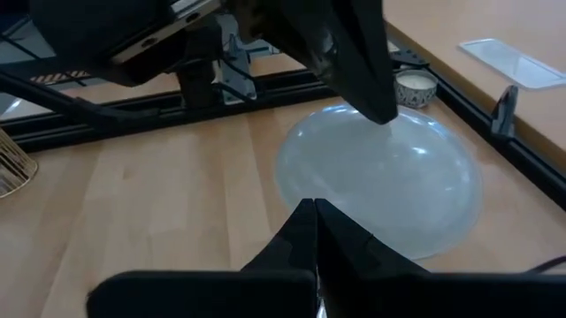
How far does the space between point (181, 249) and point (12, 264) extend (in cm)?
17.6

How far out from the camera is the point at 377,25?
0.409 ft

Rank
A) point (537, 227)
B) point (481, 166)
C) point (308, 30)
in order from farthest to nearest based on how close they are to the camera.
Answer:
point (481, 166), point (537, 227), point (308, 30)

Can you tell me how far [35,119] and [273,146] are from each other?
0.375 m

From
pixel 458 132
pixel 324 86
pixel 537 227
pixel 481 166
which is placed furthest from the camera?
pixel 324 86

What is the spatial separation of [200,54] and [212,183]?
0.612ft

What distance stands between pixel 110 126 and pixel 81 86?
205mm

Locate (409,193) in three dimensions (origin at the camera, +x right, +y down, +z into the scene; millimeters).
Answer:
(60, 16, 140)

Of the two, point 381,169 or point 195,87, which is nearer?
point 381,169

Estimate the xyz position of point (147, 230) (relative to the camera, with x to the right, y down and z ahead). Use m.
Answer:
(-0.152, 0.077, 0.315)

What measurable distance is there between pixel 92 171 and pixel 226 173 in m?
0.187

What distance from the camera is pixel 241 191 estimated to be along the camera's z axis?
346 mm

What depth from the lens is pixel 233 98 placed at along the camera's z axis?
1.492 ft

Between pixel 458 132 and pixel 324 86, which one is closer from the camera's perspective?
pixel 458 132

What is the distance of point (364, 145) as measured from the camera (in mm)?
152

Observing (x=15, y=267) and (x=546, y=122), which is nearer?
(x=15, y=267)

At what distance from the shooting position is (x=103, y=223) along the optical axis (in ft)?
1.068

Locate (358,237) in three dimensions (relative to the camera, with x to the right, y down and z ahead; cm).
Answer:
(1.9, 2.0, 7.3)

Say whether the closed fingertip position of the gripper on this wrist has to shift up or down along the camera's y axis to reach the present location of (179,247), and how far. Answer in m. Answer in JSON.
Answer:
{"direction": "down", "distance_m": 0.072}

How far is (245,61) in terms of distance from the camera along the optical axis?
526 millimetres

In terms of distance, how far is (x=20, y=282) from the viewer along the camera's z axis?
0.280 m

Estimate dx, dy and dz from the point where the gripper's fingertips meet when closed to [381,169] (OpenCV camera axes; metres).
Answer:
(0.038, -0.014, 0.037)

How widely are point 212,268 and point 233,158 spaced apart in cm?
15.4

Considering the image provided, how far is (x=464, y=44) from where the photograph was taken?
59.1 cm

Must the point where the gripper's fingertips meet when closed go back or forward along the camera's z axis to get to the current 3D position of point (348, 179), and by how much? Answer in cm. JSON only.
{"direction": "forward", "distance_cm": 3.7}

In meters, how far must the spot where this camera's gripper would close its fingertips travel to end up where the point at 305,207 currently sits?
0.013

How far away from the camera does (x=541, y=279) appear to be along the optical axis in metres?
0.035
